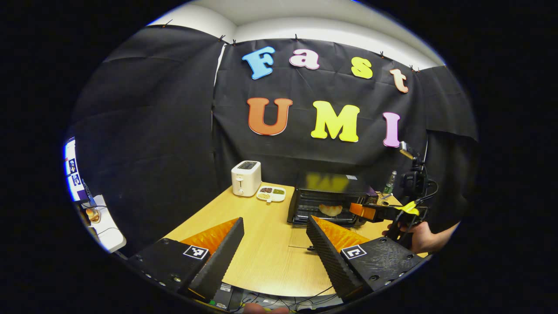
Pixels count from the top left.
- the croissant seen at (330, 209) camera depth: 46 cm.
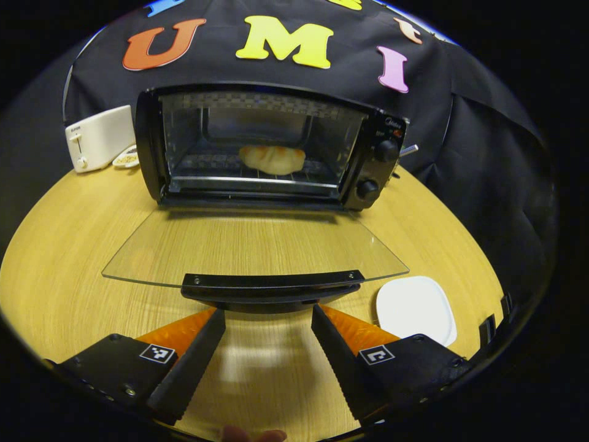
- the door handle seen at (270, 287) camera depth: 12 cm.
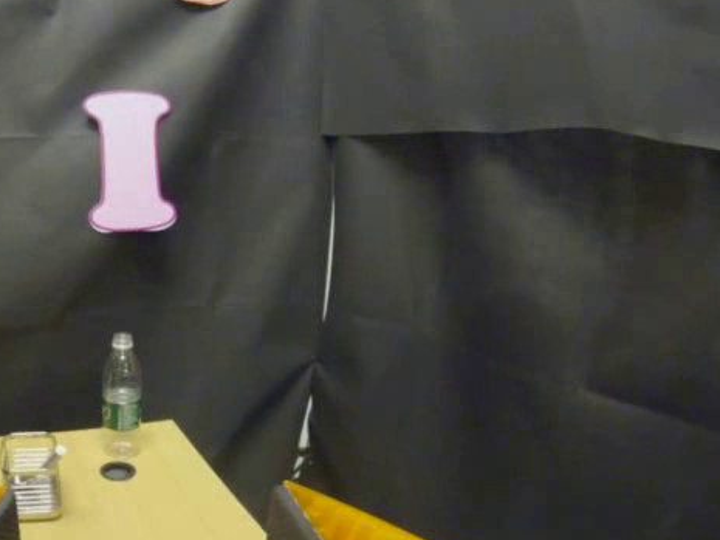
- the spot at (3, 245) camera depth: 71 cm.
